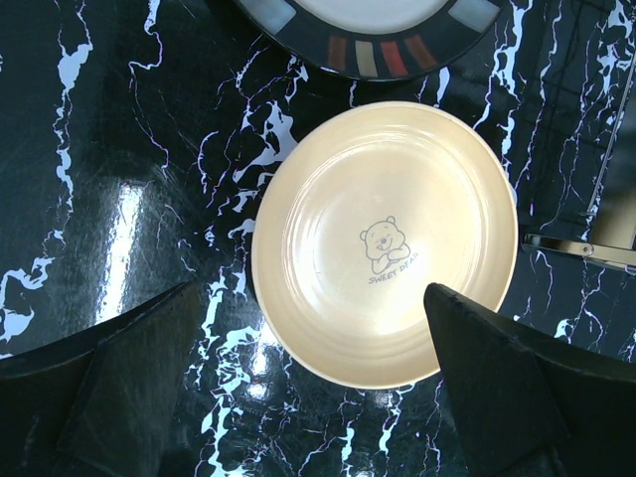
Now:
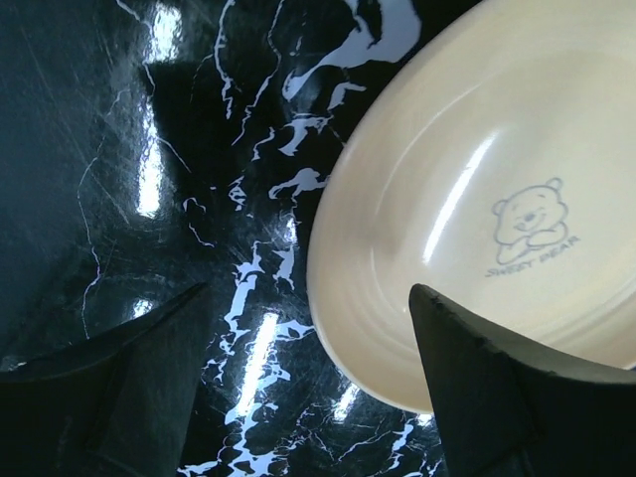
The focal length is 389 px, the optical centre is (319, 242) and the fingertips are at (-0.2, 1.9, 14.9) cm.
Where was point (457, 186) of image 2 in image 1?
[333, 223]
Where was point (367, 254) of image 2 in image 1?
[285, 266]
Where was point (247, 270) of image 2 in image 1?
[216, 288]
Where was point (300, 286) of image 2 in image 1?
[251, 298]
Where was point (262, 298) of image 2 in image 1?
[227, 308]
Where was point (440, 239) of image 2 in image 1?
[333, 259]
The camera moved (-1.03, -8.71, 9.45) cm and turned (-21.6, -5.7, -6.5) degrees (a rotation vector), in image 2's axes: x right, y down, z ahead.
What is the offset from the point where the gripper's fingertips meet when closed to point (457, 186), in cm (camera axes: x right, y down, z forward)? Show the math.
In image 1: (333, 223)
Lens distortion: small
With the camera's turn undone = (333, 223) rotated by (21.6, 5.7, 6.5) degrees = (387, 69)
Parallax in y = 69 - 186 = -117 px
Pixels from centre = 69 - 242 = -173 px
Depth = (focal length * move down - pixels from centre * move ahead) / parallax = (389 * (-8.71) - (-173) * 9.45) / (-117) = (-3388.19 - (-1634.85)) / (-117) = -1753.34 / (-117) = 15.0 cm
Right of the camera = (x - centre x) * depth / focal length = (457 - 319) * 15.0 / 389 = 5.3 cm
Down from the camera = (y - centre y) * depth / focal length = (186 - 242) * 15.0 / 389 = -2.2 cm
From the fingertips = (right, down, depth) - fingertips = (5.3, -2.2, 15.0) - (-0.2, 1.9, 14.9) = (5.5, -4.1, 0.1) cm
Between the fingers? no
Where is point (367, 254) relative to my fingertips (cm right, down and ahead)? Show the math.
In image 1: (285, 266)
Lens distortion: small
With the camera's turn undone = (285, 266) rotated by (21.6, 5.7, 6.5) degrees = (330, 113)
Parallax in y = 113 - 254 = -141 px
Pixels from centre = 113 - 242 = -129 px
Depth = (focal length * move down - pixels from centre * move ahead) / parallax = (389 * (-8.71) - (-129) * 9.45) / (-141) = (-3388.19 - (-1219.05)) / (-141) = -2169.14 / (-141) = 15.4 cm
Right of the camera = (x - centre x) * depth / focal length = (367 - 319) * 15.4 / 389 = 1.9 cm
Down from the camera = (y - centre y) * depth / focal length = (254 - 242) * 15.4 / 389 = 0.5 cm
From the fingertips = (right, down, depth) - fingertips = (1.9, 0.5, 15.4) - (-0.2, 1.9, 14.9) = (2.1, -1.4, 0.5) cm
Between the fingers? maybe
